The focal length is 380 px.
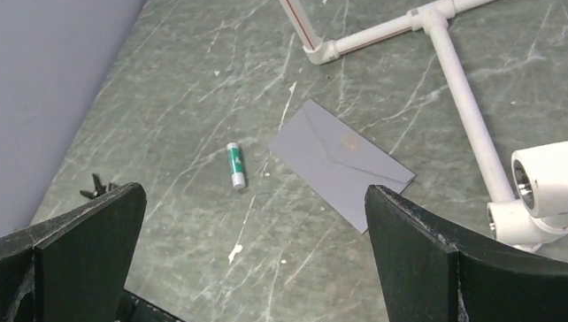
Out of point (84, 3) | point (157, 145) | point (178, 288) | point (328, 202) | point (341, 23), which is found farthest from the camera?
point (84, 3)

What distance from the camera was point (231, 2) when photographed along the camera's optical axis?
0.82 metres

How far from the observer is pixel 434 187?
0.53 metres

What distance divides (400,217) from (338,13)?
2.164ft

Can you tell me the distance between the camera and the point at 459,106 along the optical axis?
1.758 feet

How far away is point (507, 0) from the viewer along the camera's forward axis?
58.6 centimetres

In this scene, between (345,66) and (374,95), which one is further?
(345,66)

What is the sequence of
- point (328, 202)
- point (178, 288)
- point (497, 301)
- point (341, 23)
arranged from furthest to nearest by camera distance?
point (341, 23)
point (178, 288)
point (328, 202)
point (497, 301)

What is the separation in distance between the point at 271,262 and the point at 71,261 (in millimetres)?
500

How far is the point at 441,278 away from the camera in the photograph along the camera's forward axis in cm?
8.6

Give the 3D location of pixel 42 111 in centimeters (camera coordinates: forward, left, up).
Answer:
(81.0, 52.9, 10.9)

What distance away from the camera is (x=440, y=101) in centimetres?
56.8

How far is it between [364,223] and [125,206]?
454 millimetres

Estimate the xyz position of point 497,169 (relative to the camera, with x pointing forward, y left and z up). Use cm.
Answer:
(48.3, -26.4, -1.0)

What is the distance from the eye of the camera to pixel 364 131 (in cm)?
59.6

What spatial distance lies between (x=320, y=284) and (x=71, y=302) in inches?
18.74

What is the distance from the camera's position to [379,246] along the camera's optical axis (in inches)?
5.20

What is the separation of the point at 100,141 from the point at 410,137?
639 mm

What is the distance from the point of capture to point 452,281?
0.08 meters

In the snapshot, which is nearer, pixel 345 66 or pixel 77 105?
pixel 345 66

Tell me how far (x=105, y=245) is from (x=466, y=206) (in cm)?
48.9

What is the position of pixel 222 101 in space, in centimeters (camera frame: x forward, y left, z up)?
(72.9, 11.8, 11.5)

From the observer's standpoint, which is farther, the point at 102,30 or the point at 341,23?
the point at 102,30
